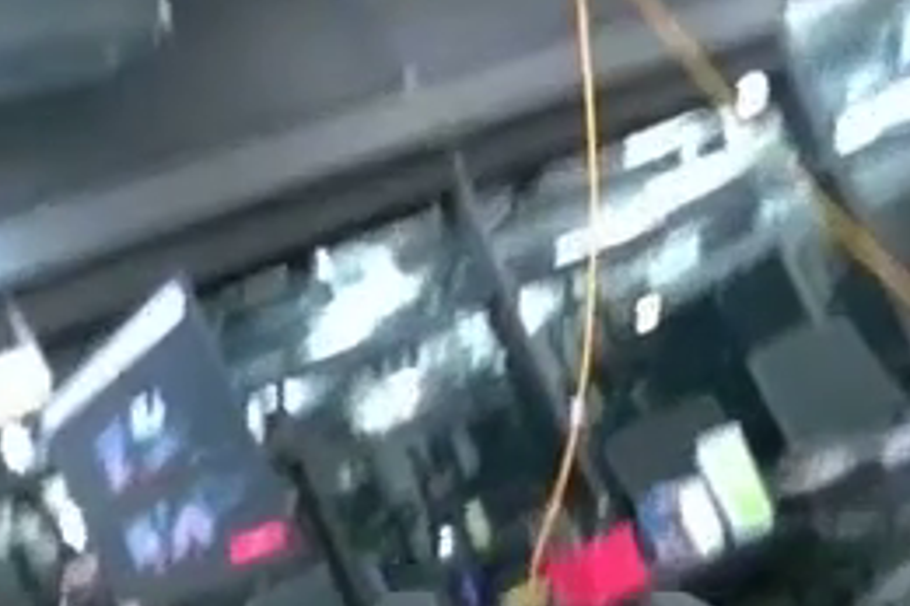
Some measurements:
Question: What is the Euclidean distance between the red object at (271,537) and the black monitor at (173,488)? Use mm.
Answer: 173 millimeters

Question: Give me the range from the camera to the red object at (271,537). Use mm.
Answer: 1185 millimeters

